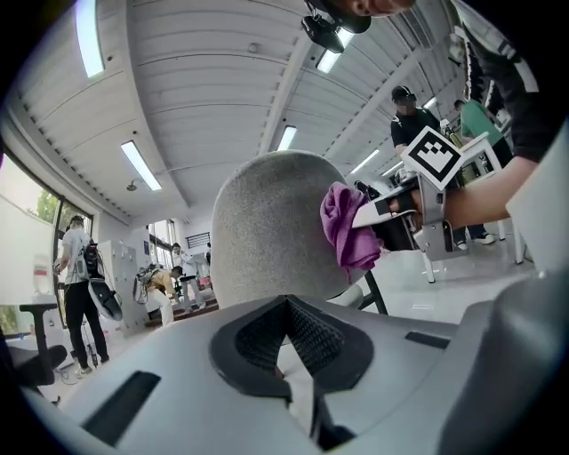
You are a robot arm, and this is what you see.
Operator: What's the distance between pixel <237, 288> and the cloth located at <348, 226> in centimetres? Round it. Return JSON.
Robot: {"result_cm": 21}
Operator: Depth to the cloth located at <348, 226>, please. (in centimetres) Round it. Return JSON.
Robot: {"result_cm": 18}
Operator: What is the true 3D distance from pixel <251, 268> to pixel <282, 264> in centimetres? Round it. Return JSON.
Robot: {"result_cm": 5}
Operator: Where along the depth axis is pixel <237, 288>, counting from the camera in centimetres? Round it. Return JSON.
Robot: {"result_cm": 22}
